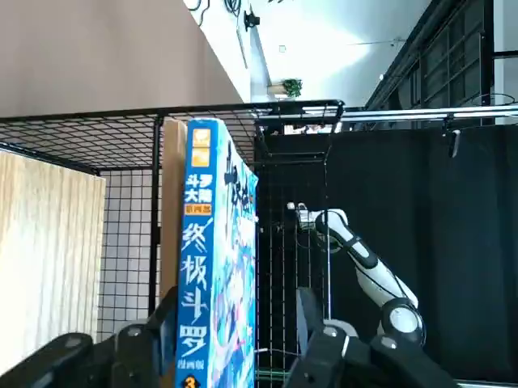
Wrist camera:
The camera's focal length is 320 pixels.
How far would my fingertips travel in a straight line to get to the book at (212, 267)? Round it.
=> 0.03 m.
